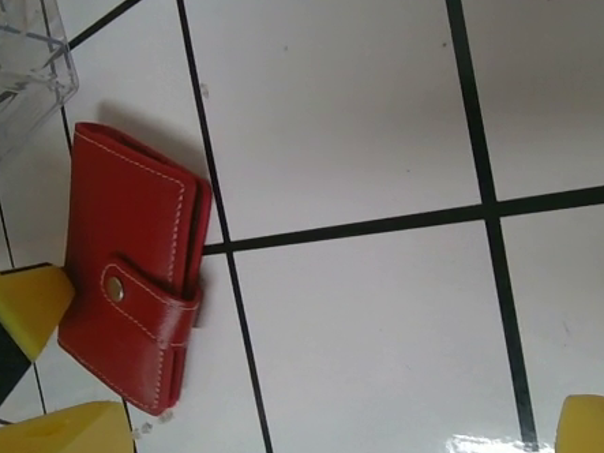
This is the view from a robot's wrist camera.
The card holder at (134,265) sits 211 mm from the camera.
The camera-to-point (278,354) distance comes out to 188 mm.
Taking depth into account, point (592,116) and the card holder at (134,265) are 165 mm apart.
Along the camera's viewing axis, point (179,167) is 198 mm out.
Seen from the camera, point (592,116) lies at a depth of 111 mm.
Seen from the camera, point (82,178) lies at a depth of 226 mm.
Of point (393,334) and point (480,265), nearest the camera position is point (480,265).
